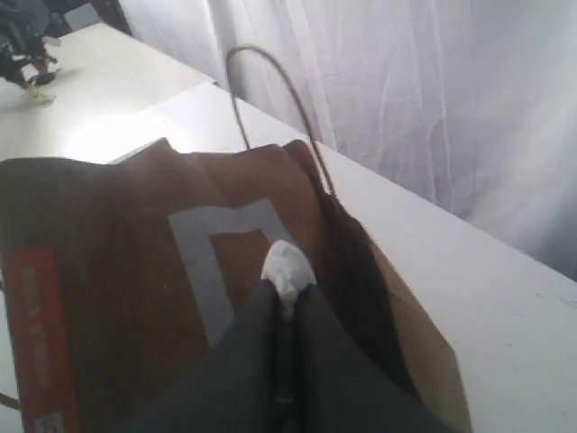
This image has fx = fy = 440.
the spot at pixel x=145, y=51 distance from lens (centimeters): 168
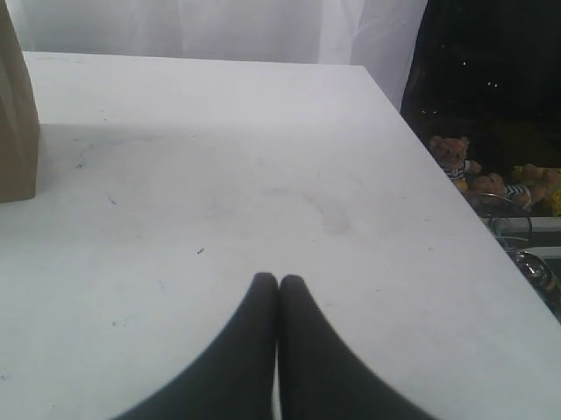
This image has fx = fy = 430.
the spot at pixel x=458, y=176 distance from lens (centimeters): 151
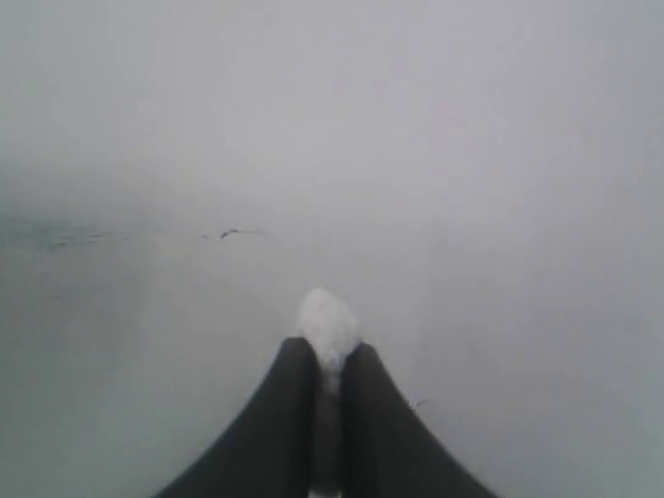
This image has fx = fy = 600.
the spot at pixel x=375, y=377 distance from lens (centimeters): 10
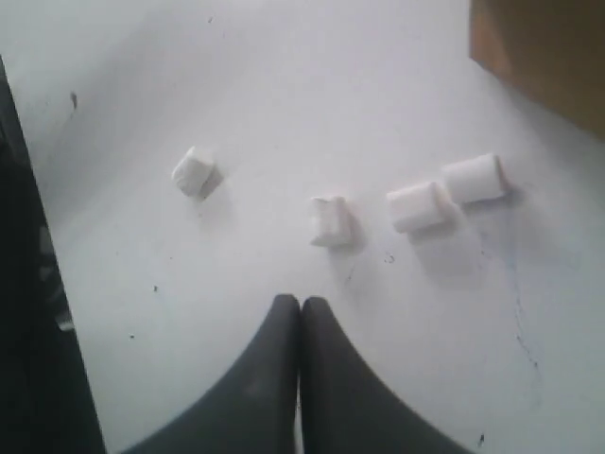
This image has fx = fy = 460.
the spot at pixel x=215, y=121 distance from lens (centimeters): 34
